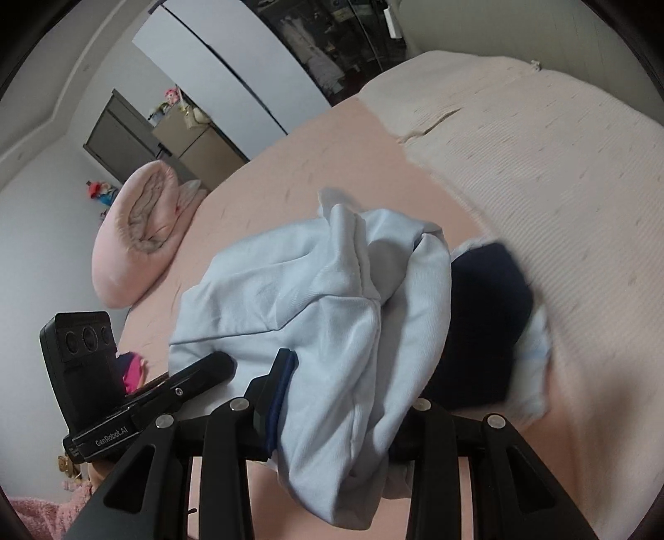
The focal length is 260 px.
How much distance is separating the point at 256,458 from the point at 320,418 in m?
0.03

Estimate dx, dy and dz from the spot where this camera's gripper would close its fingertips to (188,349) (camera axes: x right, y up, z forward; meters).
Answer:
(-0.100, -0.004, 0.023)

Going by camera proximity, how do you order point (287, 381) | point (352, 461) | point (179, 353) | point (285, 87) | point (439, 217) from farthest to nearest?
point (285, 87) → point (439, 217) → point (179, 353) → point (287, 381) → point (352, 461)

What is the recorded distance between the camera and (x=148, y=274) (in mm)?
866

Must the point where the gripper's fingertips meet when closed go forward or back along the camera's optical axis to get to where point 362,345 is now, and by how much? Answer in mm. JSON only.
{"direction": "back", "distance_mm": 40}

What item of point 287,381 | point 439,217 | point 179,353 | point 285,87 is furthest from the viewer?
point 285,87

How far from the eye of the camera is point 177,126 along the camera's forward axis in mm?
1386

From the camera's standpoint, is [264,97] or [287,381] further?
[264,97]

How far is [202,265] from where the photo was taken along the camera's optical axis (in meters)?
0.67

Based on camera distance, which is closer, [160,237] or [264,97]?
[160,237]

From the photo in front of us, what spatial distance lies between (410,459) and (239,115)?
6.408 feet

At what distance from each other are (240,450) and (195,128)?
210.3 centimetres

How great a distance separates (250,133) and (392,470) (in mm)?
1962

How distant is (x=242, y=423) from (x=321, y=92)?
186.4 centimetres

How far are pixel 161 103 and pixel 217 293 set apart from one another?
2340mm

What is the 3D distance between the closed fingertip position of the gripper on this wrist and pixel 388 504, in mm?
163

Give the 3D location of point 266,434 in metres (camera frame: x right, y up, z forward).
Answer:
(-0.021, -0.045, 0.070)

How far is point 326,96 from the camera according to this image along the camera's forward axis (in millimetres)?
1368

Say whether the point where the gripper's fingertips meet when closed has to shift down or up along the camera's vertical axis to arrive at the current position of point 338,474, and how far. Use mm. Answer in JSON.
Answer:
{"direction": "down", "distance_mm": 23}

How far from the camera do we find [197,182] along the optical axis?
1.18 m

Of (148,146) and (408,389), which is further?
(148,146)

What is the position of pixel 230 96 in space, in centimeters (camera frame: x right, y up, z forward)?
(-69.7, 131.1, 127.3)

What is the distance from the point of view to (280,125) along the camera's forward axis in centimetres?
150.6

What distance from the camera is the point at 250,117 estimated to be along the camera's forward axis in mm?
1422

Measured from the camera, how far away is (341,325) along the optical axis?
0.10m

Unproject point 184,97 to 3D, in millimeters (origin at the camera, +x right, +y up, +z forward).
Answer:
(-1070, 1381, 1215)

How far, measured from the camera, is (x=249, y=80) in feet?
3.95
